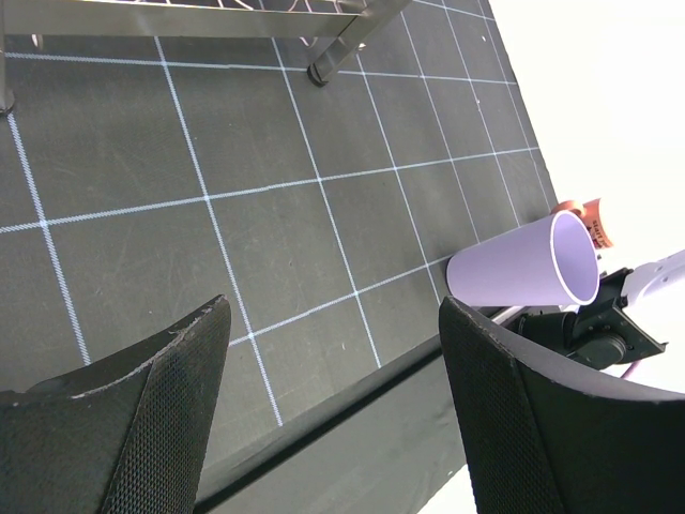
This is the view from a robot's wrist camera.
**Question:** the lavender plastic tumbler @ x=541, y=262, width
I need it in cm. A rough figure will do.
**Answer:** 8 cm

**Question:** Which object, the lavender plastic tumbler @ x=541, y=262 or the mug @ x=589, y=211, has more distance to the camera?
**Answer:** The mug

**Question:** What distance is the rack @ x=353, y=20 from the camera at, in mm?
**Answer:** 342 mm

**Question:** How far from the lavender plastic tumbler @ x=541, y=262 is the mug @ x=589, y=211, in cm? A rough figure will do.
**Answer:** 25 cm

